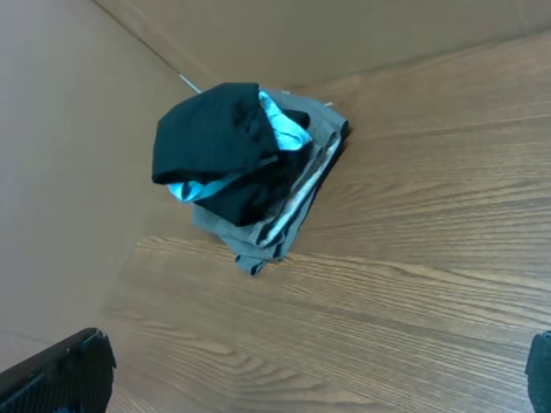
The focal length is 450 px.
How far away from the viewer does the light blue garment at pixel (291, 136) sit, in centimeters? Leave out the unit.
68.9
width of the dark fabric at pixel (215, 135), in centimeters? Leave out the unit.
17.7
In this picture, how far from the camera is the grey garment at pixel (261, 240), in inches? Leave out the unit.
27.2
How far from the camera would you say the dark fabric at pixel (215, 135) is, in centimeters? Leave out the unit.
66.5
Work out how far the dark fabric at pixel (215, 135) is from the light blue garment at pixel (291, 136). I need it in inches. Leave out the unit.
4.5
